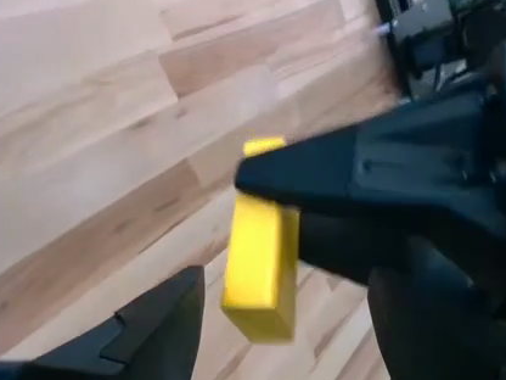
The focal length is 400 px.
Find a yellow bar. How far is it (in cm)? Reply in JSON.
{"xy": [262, 269], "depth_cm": 10.8}
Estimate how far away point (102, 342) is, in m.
0.064
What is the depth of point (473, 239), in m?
0.091
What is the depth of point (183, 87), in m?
0.337
